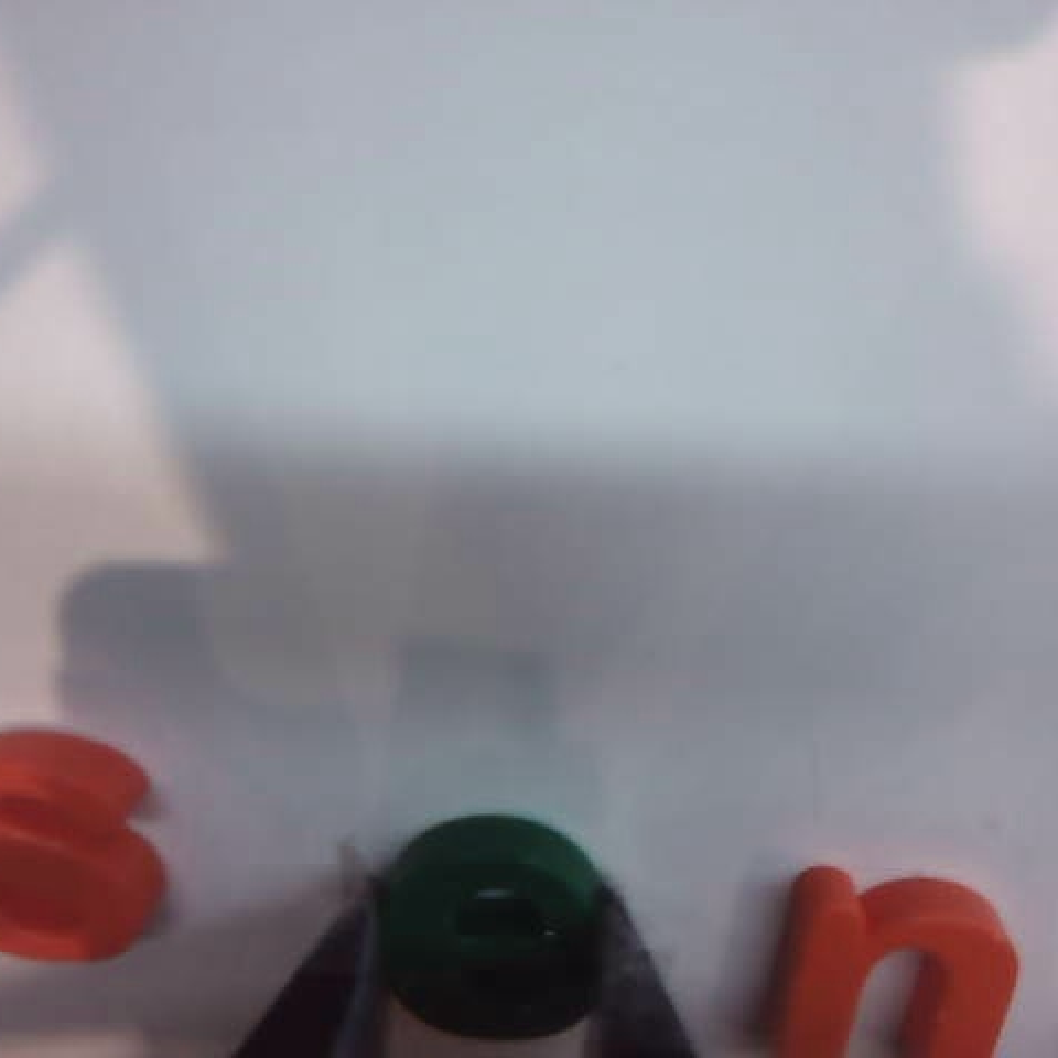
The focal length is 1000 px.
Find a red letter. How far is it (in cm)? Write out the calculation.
Position in the image: (65, 882)
Edge pixels: (25, 733), (66, 959)
Apparent size = √((66 − 25)² + (959 − 733)²) = 230 px
Actual size ≈ 2.4 cm
Distance from the camera = focal length × actual size ÷ apparent size = 1000 × 2.4 ÷ 230 = 10.4 cm
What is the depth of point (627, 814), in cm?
10.0
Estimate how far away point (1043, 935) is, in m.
0.105
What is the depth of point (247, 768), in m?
0.099
